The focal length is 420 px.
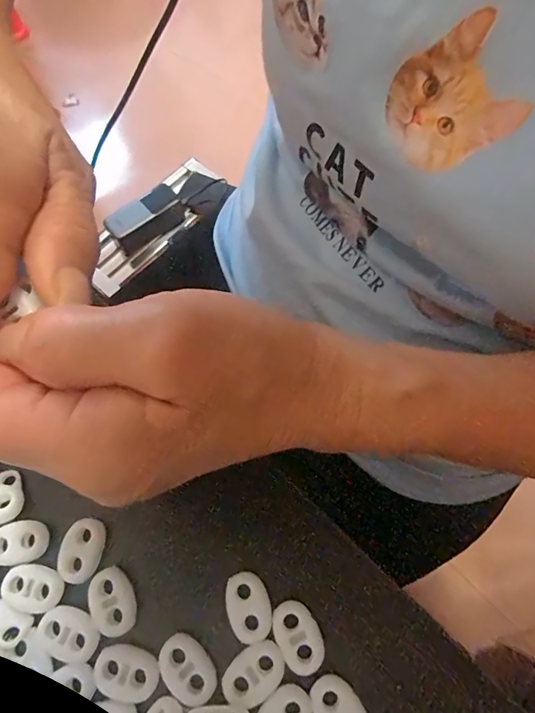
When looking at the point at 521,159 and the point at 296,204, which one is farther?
the point at 296,204

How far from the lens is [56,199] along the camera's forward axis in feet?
0.444

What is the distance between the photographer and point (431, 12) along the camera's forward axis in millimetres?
140

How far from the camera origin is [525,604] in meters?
0.726

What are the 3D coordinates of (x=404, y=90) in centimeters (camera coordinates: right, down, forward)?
(5.1, -9.9, 15.6)

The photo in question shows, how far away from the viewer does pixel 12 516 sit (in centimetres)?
16.6

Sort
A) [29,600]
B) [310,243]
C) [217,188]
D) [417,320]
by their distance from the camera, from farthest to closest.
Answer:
[217,188], [310,243], [417,320], [29,600]

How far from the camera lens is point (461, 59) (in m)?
0.143

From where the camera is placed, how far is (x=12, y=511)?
16.6 centimetres

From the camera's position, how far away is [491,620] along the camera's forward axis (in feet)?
2.449

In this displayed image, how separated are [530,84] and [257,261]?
180 mm

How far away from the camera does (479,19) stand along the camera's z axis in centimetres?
13.5

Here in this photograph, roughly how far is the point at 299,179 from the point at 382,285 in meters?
0.090

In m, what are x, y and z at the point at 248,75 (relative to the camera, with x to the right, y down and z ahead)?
(-0.036, -0.530, 0.793)

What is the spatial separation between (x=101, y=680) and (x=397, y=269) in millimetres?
217

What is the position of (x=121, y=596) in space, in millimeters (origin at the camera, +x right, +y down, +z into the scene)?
(-53, 87, 153)

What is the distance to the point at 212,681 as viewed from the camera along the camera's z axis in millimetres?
143

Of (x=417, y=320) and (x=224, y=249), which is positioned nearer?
(x=417, y=320)

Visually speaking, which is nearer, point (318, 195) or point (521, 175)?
point (521, 175)

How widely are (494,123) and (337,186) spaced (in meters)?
0.077

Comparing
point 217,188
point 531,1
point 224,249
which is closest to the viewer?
point 531,1
